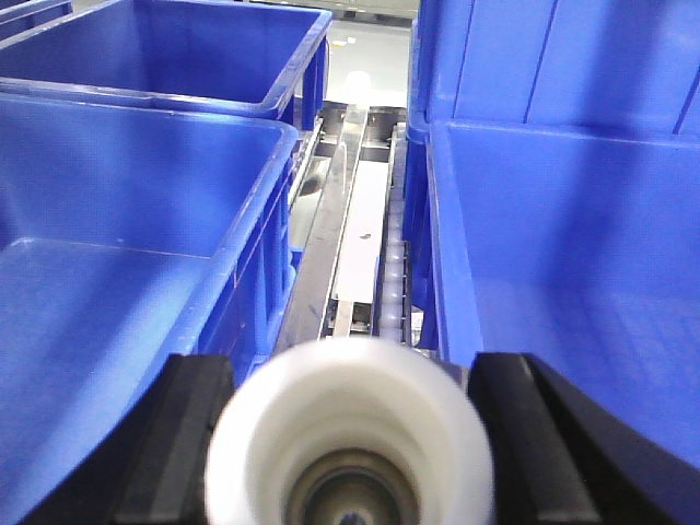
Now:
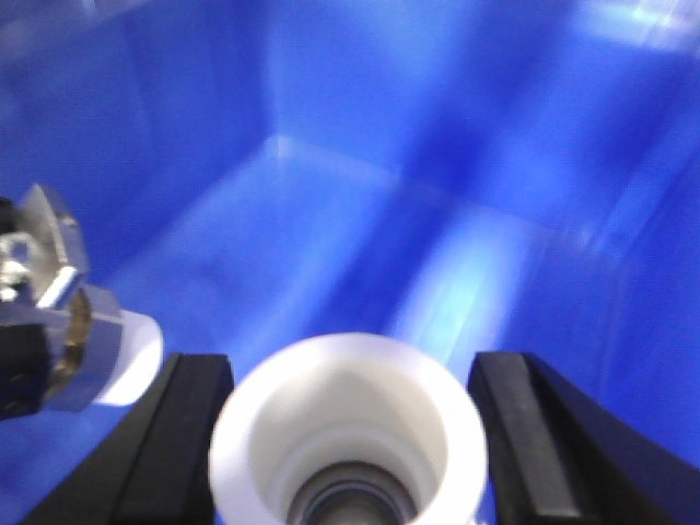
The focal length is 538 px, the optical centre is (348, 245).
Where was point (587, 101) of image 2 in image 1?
[213, 167]
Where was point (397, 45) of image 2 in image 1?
[87, 153]
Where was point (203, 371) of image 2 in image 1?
on the gripper
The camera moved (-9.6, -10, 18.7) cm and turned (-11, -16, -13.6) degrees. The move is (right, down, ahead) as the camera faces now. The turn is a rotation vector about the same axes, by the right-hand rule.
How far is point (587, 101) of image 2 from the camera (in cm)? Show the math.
Same point in image 1: (213, 167)
Lens distortion: small
Corrected for the turn = (213, 167) rotated by (11, 16, 13.6) degrees = (397, 48)
Parallax in x = 397 - 587 = -190 px
Pixels from centre = 397 - 348 = 49 px
Depth = (focal length * move right - pixels from centre * move ahead) / parallax = (538 * (-9.6) - 49 * 18.7) / (-190) = (-5164.8 - 916.3) / (-190) = -6081.1 / (-190) = 32.0 cm
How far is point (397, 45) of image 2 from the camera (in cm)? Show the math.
Same point in image 1: (87, 153)
Lens distortion: small
Corrected for the turn = (87, 153) rotated by (11, 16, 13.6) degrees = (283, 14)
Parallax in x = 283 - 397 = -114 px
Pixels from centre = 283 - 348 = -65 px
Depth = (focal length * move right - pixels from centre * move ahead) / parallax = (538 * (-9.6) - (-65) * 18.7) / (-114) = (-5164.8 - (-1215.5)) / (-114) = -3949.3 / (-114) = 34.6 cm
